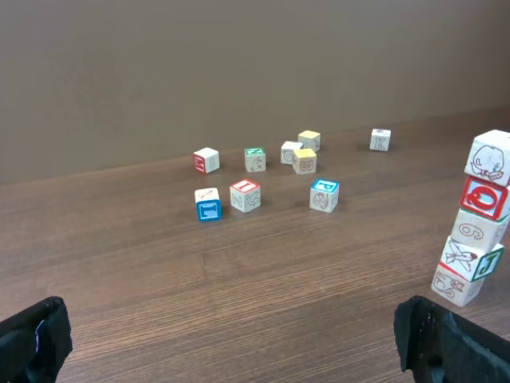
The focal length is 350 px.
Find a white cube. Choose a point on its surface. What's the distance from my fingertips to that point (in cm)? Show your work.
Where the fingertips would meet: pixel (235, 314), depth ≈ 9.5 cm
White cube: pixel (504, 150), depth ≈ 23.8 cm
Ahead = object depth - fingertip depth = 23.8 - 9.5 = 14.3 cm
Right of the fingertips ≈ 18.6 cm
Down from the fingertips ≈ -6.3 cm
Straight-line distance = √(ahead² + right² + down²) = √(14.3² + 18.6² + (-6.3)²) = 24.3 cm
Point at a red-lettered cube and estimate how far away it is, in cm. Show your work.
Position in the image: (491, 200)
Opposite edges: (495, 184), (495, 219)
Size in the image = 219 - 184 = 35 px
True size ≈ 2.7 cm
Distance = focal length · true size / size in the image = 350 · 2.7 / 35 = 27.0 cm
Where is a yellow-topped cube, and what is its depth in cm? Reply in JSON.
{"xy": [309, 137], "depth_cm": 59.8}
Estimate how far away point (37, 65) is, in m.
0.502
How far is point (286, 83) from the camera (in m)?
0.618
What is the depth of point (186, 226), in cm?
43.2
